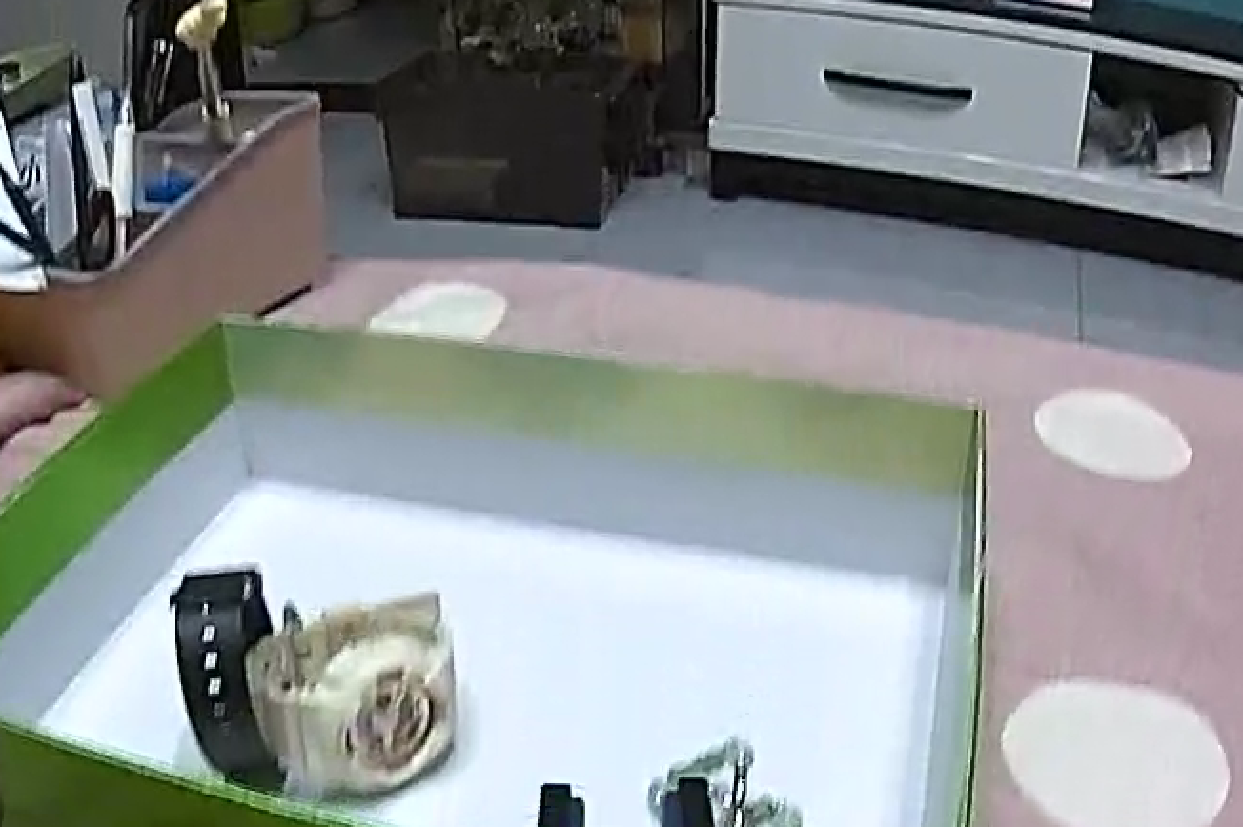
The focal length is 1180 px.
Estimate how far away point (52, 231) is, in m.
0.514
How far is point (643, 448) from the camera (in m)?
0.401
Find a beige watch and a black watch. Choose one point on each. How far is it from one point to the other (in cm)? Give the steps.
Beige watch: at (355, 688), depth ≈ 30.5 cm
Black watch: at (218, 610), depth ≈ 29.1 cm
Difference across the image ≈ 4.0 cm
Depth difference = 30.5 - 29.1 = 1.4 cm
Straight-line distance = √(difference across the image² + depth difference²) = √(4.0² + 1.4²) = 4.2 cm
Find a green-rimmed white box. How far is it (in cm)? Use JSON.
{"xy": [662, 566], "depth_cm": 41.2}
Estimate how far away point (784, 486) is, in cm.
39.4
